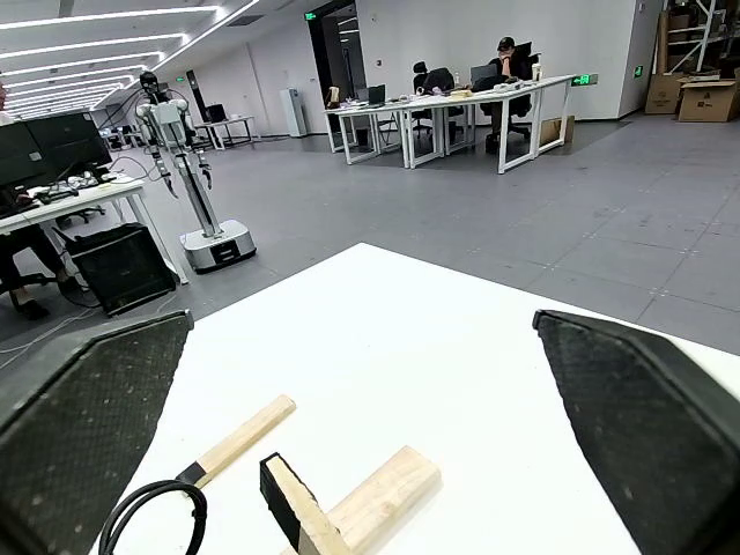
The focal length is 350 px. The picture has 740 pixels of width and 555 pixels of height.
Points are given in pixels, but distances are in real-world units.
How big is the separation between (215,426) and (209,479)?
69 mm

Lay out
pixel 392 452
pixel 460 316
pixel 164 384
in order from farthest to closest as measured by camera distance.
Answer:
pixel 460 316 > pixel 392 452 > pixel 164 384

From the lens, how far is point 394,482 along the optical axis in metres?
0.285

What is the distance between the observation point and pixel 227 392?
1.474 ft

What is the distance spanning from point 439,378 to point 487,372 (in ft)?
0.175

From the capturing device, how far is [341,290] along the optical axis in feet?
2.017

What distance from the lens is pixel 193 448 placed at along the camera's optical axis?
383 millimetres

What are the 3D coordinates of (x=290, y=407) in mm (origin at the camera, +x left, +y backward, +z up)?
(84, -399, -122)

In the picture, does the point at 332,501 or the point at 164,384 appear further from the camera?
the point at 332,501

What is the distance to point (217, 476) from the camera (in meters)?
0.348

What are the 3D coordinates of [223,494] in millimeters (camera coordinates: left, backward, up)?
(132, -331, -182)

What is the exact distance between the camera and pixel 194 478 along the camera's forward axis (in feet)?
1.113

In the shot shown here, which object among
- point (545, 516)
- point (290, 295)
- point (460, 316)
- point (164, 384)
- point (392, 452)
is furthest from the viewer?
point (290, 295)

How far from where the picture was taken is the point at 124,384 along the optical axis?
0.229ft

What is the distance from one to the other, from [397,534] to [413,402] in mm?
132

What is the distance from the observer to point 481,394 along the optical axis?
0.374 metres

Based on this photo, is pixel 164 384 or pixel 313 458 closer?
pixel 164 384

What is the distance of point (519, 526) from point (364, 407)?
7.01 inches

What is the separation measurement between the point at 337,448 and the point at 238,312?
350 mm

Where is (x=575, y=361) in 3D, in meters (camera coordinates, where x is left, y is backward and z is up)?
(-0.048, -0.081, -0.014)

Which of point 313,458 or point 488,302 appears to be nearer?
point 313,458

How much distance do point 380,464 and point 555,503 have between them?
0.472 feet

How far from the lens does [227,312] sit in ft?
2.043
